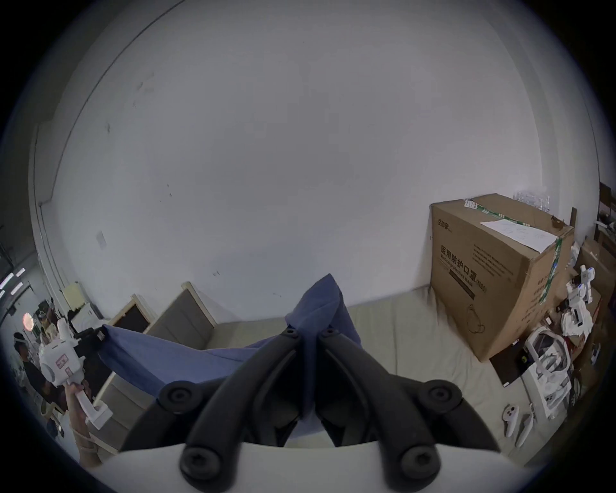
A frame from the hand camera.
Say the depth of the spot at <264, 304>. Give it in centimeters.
111.3

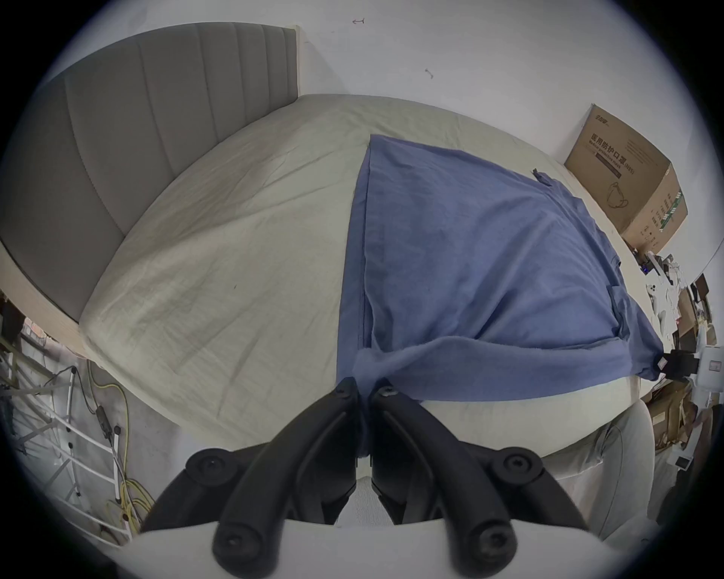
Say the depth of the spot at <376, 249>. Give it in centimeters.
19.8

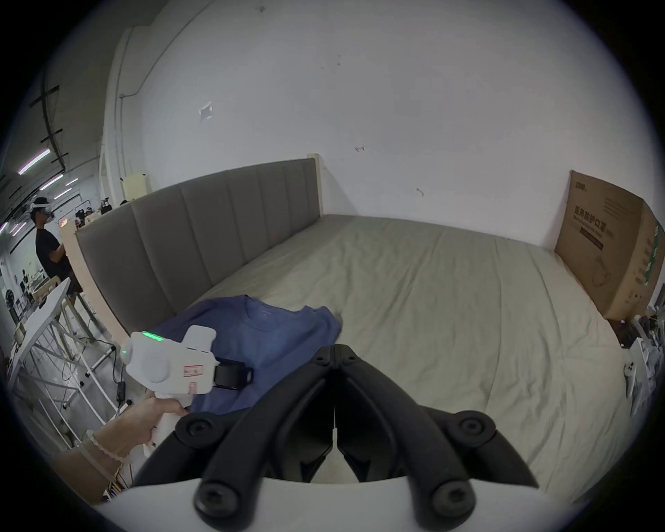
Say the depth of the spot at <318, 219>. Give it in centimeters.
113.7

